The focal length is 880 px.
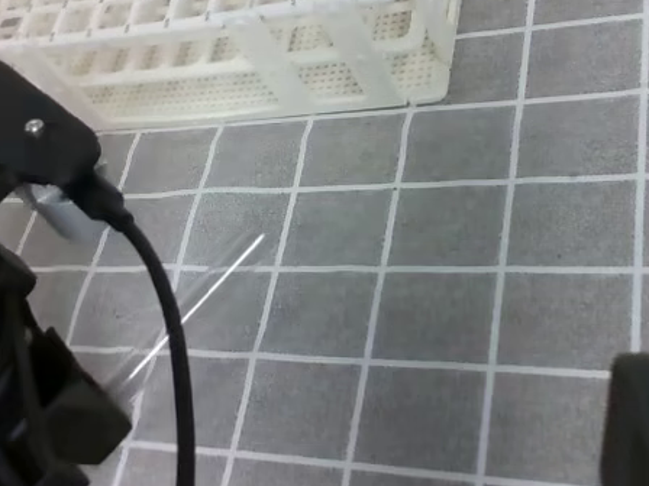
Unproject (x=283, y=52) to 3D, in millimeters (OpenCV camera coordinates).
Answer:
(-17, -79, 365)

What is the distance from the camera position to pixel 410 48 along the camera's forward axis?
0.350 metres

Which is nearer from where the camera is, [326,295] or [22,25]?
[326,295]

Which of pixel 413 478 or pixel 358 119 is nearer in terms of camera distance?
pixel 413 478

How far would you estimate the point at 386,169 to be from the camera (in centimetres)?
37.0

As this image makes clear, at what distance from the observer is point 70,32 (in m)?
0.392

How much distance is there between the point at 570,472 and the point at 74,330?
22.1 cm

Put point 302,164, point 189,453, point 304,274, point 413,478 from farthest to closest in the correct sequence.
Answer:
1. point 302,164
2. point 304,274
3. point 189,453
4. point 413,478

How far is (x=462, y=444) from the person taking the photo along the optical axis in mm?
303

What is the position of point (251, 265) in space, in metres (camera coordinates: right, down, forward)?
(-0.031, 0.010, 0.373)

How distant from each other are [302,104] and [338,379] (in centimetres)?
13.1

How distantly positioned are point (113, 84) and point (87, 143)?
0.550 ft

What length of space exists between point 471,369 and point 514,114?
11.0 cm

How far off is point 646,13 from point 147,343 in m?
0.247

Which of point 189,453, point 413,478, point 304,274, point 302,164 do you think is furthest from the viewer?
point 302,164

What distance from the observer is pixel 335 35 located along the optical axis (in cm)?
34.7

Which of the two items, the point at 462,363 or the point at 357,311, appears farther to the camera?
the point at 357,311

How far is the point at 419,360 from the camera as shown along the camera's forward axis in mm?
324

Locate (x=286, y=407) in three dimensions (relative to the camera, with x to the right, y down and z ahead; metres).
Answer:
(-0.015, 0.063, 0.336)

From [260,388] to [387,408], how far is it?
0.054 meters

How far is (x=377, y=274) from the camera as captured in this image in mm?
348

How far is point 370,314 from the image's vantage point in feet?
1.117

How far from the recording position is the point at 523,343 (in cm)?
31.1
